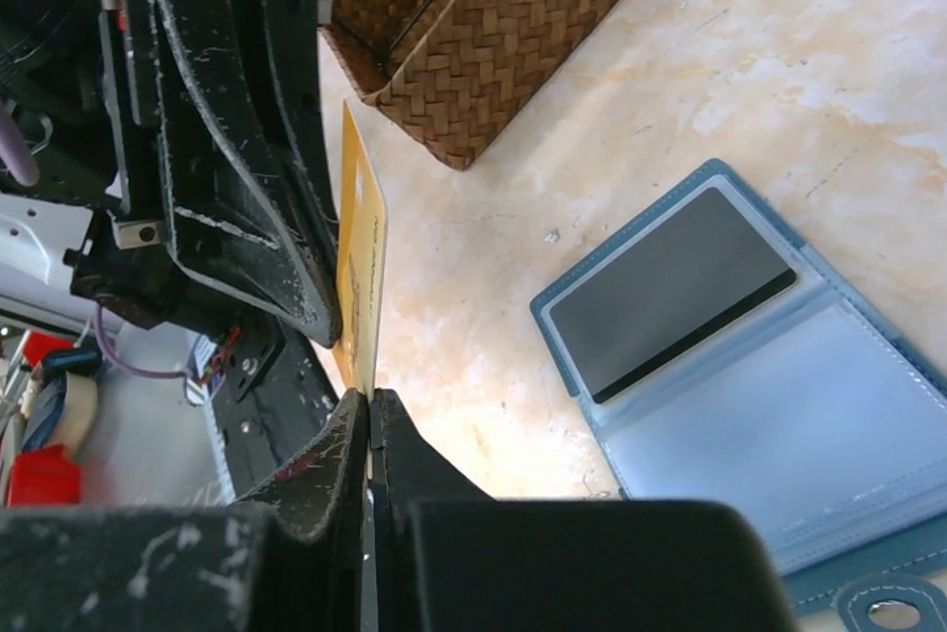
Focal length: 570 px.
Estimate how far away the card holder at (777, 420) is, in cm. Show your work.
Real size ≈ 15.1 cm
Opposite edges: (605, 243), (901, 564)
Apparent size = √((901 - 605)² + (564 - 243)²) = 437 px
Depth = focal length × real size / apparent size = 570 × 15.1 / 437 = 19.7 cm
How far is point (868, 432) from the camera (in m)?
0.165
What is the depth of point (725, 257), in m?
0.214
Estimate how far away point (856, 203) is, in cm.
19.5
